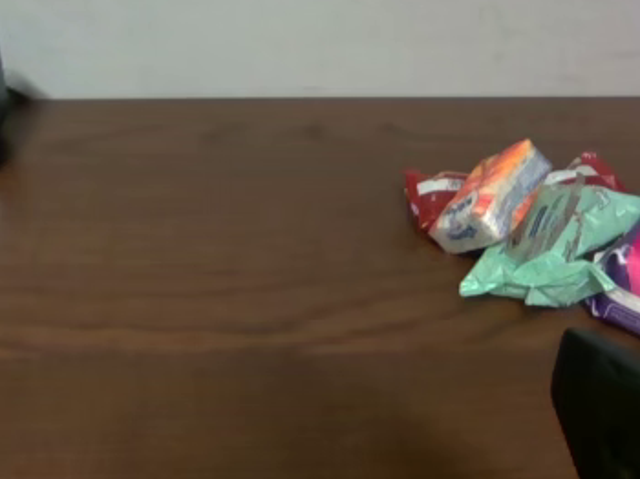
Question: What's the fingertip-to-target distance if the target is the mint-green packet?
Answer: ~29.4 centimeters

